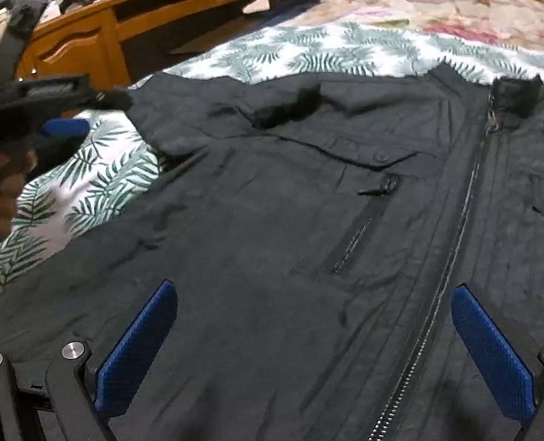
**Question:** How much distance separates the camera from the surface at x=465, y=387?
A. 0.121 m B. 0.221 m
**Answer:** A

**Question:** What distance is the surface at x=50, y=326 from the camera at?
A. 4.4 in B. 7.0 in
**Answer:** B

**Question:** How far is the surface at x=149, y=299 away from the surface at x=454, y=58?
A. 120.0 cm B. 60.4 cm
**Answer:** B

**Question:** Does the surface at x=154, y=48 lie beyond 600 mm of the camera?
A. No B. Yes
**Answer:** B

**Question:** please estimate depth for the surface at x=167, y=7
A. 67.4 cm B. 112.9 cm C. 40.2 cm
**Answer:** B

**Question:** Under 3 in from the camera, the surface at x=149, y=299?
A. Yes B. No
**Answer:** B

